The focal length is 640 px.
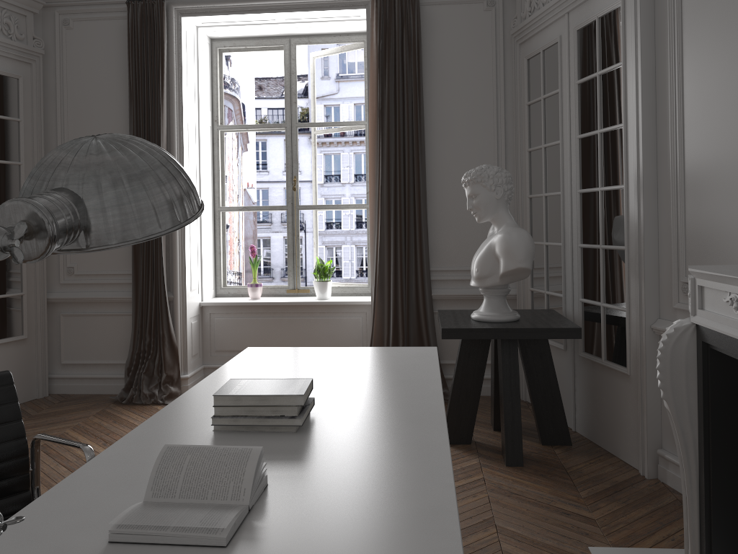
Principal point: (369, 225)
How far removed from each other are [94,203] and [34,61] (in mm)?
5068

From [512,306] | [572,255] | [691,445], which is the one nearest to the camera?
[691,445]

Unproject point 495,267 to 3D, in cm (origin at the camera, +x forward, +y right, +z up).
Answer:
(361, 72, -24)

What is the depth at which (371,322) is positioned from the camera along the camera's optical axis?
17.4 ft

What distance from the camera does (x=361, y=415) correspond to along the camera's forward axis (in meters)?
1.93

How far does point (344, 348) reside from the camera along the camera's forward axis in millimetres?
2980

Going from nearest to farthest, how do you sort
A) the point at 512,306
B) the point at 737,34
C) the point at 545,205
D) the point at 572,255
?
the point at 737,34, the point at 572,255, the point at 545,205, the point at 512,306

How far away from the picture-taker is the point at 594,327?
3776mm

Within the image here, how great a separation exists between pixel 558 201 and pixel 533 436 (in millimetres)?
1497

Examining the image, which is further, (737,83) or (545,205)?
(545,205)

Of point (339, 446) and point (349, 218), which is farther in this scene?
point (349, 218)

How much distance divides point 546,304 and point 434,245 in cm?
99

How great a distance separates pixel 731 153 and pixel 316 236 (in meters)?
4.00

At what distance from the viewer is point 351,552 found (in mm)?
1120

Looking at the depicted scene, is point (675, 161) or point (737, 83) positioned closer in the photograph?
point (737, 83)

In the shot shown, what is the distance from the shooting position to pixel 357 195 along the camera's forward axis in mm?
8537

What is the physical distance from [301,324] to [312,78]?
7.85 feet

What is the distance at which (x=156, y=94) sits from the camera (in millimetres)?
5004

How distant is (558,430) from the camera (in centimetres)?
376

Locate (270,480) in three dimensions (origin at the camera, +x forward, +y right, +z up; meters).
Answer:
(1.45, -0.22, -0.58)

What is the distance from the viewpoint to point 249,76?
853cm

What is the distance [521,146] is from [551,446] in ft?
6.93

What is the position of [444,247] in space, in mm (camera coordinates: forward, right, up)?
(4920, 582, -174)
